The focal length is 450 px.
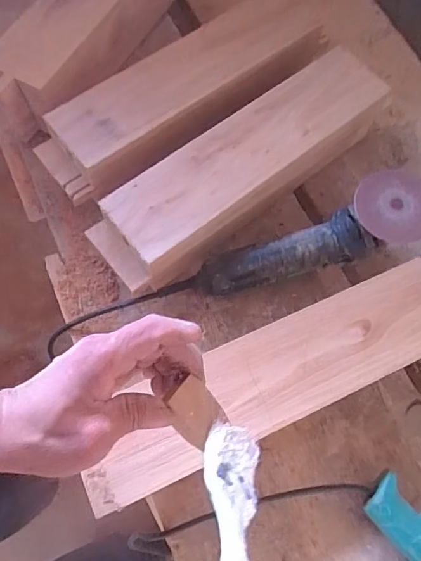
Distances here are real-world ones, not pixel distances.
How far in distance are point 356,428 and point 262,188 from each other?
0.314 m

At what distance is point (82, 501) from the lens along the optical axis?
1.112 metres

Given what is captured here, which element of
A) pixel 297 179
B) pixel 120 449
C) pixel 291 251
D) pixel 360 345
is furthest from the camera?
pixel 297 179

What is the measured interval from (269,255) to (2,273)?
1055 mm

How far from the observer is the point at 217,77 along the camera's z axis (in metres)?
0.610

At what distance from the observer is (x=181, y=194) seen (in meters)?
0.538

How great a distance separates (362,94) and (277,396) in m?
0.403

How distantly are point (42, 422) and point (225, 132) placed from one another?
0.420 metres

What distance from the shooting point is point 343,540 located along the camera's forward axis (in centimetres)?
49.7

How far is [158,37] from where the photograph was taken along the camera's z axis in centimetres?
76.2

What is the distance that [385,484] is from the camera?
48.3 centimetres

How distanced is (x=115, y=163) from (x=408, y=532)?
53.8 centimetres

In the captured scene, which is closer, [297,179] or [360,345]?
[360,345]

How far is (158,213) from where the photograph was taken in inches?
20.80

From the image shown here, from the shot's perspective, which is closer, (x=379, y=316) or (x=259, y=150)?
(x=379, y=316)

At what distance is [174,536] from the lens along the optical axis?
0.500 m

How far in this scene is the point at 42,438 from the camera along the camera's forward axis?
266mm

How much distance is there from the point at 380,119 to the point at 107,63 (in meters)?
0.438

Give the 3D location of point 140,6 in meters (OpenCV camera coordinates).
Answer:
(-0.107, -0.419, 0.685)

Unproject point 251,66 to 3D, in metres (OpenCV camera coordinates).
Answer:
(0.056, -0.293, 0.613)

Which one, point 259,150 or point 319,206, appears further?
point 319,206

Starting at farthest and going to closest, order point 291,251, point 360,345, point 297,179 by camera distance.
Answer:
point 297,179 → point 291,251 → point 360,345

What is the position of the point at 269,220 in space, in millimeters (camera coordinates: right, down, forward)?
(87, -88, 660)
